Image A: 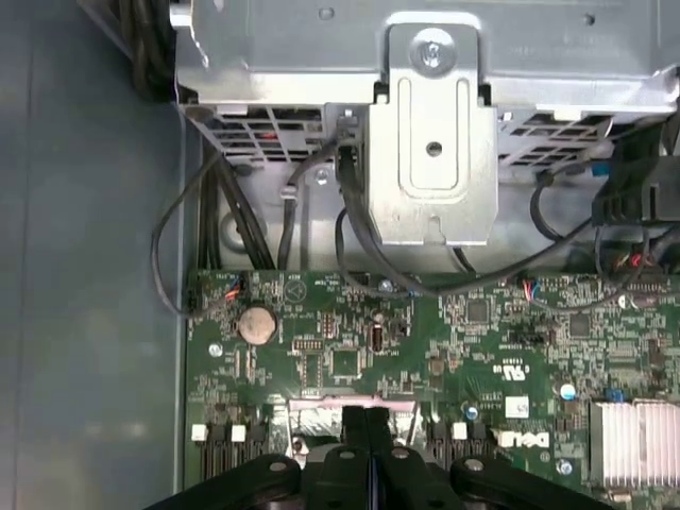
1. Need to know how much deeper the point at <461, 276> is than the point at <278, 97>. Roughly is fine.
8 centimeters.
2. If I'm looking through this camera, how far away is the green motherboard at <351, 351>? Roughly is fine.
23 centimeters.
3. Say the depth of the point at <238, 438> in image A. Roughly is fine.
22 centimeters.
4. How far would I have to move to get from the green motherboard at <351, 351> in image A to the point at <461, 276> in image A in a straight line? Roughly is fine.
7 centimeters.
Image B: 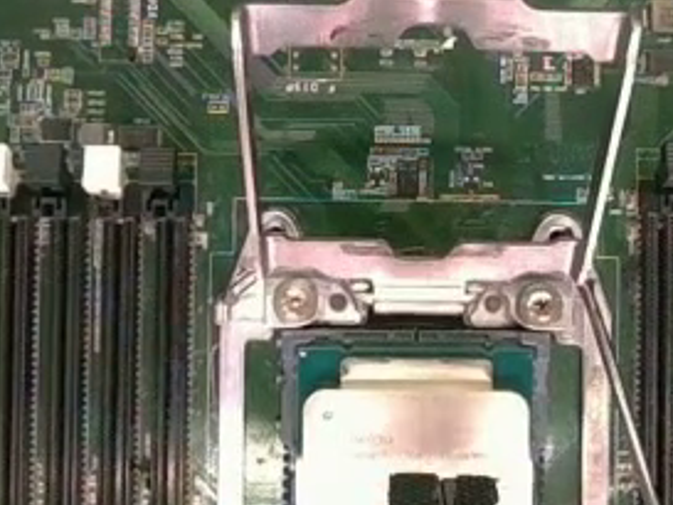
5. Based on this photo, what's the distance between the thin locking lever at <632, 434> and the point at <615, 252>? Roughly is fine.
3 centimeters.
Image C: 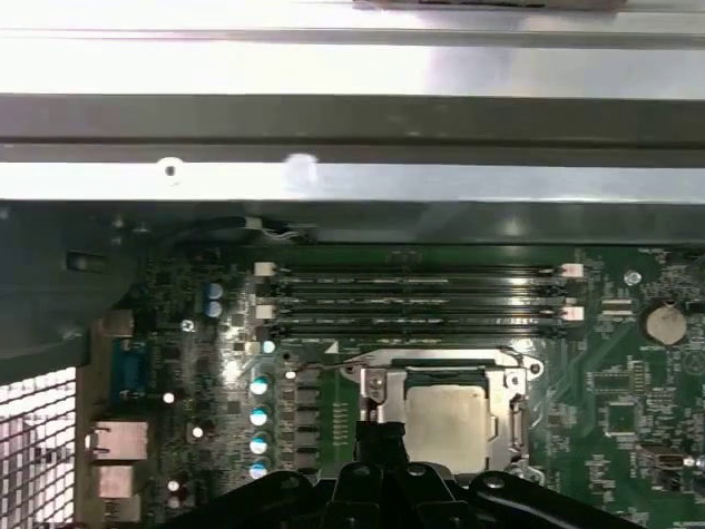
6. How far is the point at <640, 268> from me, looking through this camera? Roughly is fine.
23 centimeters.
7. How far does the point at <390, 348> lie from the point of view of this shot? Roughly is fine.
22 centimeters.
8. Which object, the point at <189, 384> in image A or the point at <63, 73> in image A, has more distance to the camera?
The point at <189, 384> in image A.
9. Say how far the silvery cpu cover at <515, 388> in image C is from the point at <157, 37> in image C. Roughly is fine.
28 centimeters.
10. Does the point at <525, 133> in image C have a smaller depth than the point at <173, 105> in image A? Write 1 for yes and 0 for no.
1
